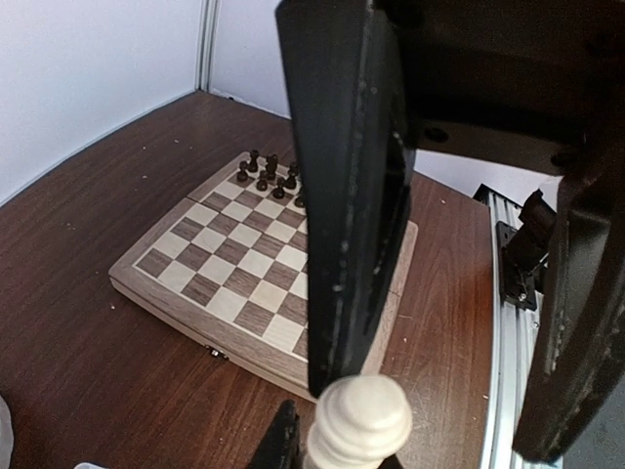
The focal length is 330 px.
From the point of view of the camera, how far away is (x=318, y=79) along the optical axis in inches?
2.01

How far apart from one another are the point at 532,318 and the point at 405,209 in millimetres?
455

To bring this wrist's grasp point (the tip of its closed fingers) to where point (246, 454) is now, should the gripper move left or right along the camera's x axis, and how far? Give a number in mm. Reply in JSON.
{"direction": "left", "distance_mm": 64}

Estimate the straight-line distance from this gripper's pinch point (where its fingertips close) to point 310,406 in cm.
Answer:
20.8

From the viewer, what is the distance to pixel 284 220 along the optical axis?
1.320 ft

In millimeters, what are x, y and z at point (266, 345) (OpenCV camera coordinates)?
(-50, 91, 285)

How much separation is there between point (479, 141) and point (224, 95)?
2.630 ft

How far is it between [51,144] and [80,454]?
1.562 ft

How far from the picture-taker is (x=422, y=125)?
0.297 feet

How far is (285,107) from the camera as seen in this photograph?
2.352 feet

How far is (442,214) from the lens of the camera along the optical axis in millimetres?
545

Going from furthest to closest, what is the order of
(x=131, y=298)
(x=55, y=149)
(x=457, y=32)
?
(x=55, y=149) > (x=131, y=298) > (x=457, y=32)

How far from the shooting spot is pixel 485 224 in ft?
1.838

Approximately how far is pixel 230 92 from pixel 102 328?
0.657m

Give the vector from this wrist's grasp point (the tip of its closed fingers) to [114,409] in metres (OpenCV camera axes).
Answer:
(-0.183, 0.093, 0.132)

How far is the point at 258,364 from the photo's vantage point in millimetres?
271

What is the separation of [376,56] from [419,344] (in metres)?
0.349

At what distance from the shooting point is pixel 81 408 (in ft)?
0.702

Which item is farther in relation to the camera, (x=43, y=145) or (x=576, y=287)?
(x=43, y=145)

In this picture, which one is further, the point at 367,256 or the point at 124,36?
the point at 124,36

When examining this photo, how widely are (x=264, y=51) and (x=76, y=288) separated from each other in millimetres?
612

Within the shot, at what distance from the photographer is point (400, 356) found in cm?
33.6

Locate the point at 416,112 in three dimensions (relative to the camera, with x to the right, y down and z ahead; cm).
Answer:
(2.7, -3.8, 8.6)

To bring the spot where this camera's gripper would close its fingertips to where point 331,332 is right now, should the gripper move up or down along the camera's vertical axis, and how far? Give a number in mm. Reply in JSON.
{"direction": "up", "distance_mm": 37}

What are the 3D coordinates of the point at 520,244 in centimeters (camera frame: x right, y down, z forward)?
(31.5, 0.1, 45.8)

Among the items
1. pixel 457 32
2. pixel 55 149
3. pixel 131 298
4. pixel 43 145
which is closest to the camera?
pixel 457 32

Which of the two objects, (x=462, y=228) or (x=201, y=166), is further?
(x=462, y=228)
